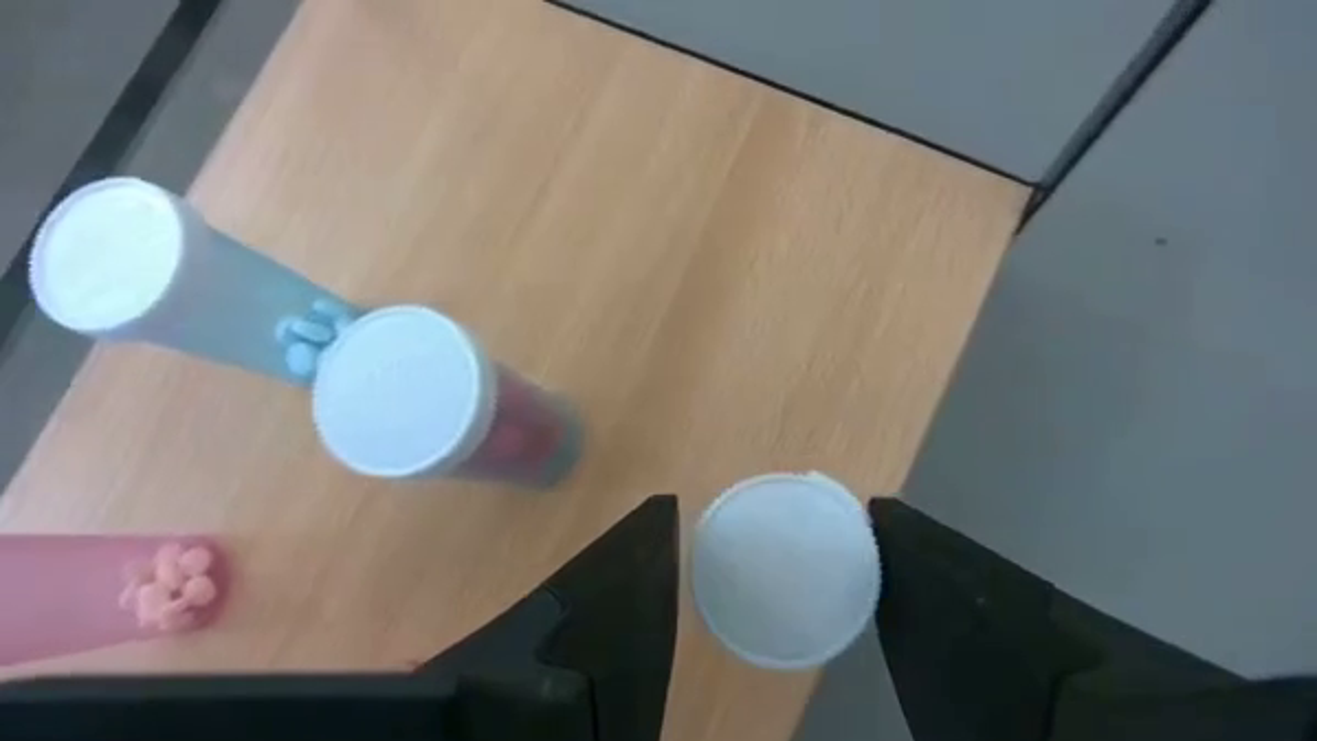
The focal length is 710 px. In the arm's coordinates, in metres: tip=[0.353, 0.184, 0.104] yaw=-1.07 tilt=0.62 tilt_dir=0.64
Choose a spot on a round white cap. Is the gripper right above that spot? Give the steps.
Round white cap: at (115, 231)
Spot straight below the gripper: (775, 526)
Gap right in the picture ≈ -0.105 m
Gap up in the picture ≈ 0.046 m
Picture right, in the arm's axes = (cos(yaw), sin(yaw)) = (cos(-1.07), sin(-1.07)) = (0.480, -0.877)
Picture up, in the arm's axes = (-sin(yaw), cos(yaw)) = (0.877, 0.480)
Move = gap right · picture right + gap up · picture up = -0.105 · (0.480, -0.877) + 0.046 · (0.877, 0.480) = (-0.010, 0.114) m
Target = tip + move = (0.353, 0.184) + (-0.010, 0.114) = (0.343, 0.298) m
Length of the move = √((-0.010)² + 0.114²) = 0.114 m
Lined up (within 0.02 m)? 0.114 ≥ 0.02, so no
